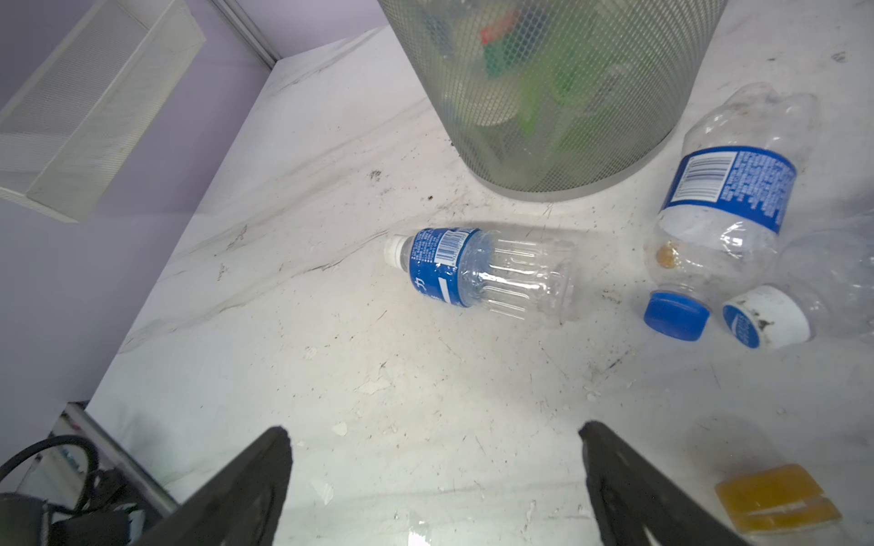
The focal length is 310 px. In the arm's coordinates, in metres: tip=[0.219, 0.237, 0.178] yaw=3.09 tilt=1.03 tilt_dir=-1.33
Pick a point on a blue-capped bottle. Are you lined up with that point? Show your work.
Blue-capped bottle: at (724, 208)
Where the gripper would land if lowered vertically: (525, 438)
Gap right in the picture ≈ 0.142 m
Gap up in the picture ≈ 0.111 m
Picture right, in the arm's axes = (cos(yaw), sin(yaw)) = (cos(3.09), sin(3.09)) = (-0.999, 0.052)
Picture up, in the arm's axes = (-sin(yaw), cos(yaw)) = (-0.052, -0.999)
Move = gap right × picture right + gap up × picture up = 0.142 × (-0.999, 0.052) + 0.111 × (-0.052, -0.999) = (-0.148, -0.104) m
New position = tip + move = (0.219, 0.237) + (-0.148, -0.104) = (0.071, 0.133) m
Length of the move = √((-0.148)² + (-0.104)²) = 0.181 m
Lined up (within 0.02 m)? 0.181 ≥ 0.02, so no
